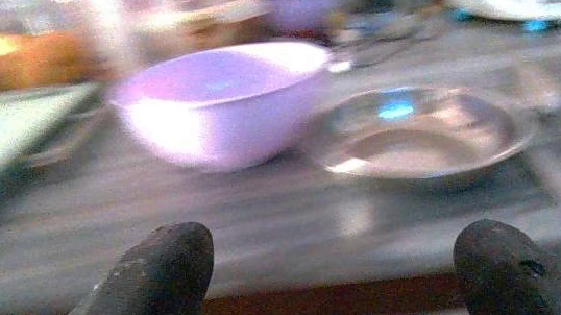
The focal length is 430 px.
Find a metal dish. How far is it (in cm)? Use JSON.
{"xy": [430, 137], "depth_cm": 29.8}
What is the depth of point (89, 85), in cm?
43.4
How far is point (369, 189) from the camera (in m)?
0.258
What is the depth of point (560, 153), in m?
0.274
